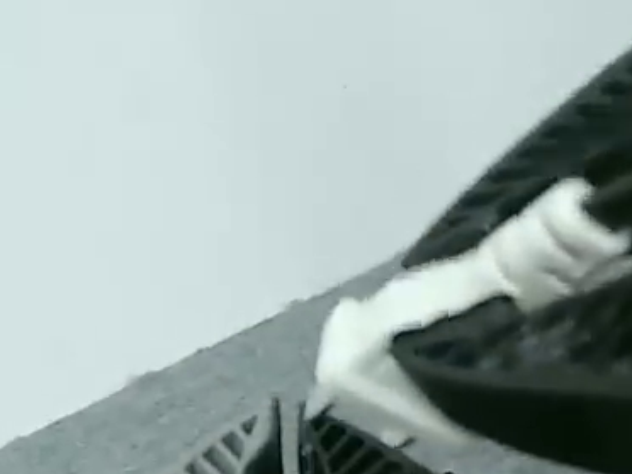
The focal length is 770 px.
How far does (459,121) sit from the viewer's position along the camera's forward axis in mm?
591

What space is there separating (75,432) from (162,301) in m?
0.10

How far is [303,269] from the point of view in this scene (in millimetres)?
559

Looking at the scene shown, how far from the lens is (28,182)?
0.46 m

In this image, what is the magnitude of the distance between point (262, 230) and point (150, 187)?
8.4 centimetres

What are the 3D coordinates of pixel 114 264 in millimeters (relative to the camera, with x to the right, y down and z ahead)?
(-127, 18, 493)

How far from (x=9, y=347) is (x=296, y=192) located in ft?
0.68

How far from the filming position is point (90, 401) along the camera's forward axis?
1.664 feet

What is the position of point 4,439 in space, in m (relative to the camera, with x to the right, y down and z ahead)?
(-0.194, 0.127, 0.486)

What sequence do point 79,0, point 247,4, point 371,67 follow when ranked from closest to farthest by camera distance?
point 79,0
point 247,4
point 371,67

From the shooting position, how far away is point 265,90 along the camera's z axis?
51.2cm

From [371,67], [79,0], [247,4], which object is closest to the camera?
[79,0]

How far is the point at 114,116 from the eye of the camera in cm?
47.1

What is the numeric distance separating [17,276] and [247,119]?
171 mm

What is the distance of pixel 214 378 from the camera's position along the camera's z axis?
1.637ft

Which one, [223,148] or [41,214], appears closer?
[41,214]

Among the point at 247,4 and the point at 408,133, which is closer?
the point at 247,4

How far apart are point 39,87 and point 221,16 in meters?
0.12

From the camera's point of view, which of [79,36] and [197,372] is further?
[197,372]

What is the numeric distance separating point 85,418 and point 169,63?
22.8 centimetres

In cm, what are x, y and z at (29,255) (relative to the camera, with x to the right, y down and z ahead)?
(-16.9, 1.2, 46.8)

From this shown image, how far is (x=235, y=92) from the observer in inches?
19.77

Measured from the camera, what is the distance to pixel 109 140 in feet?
1.55
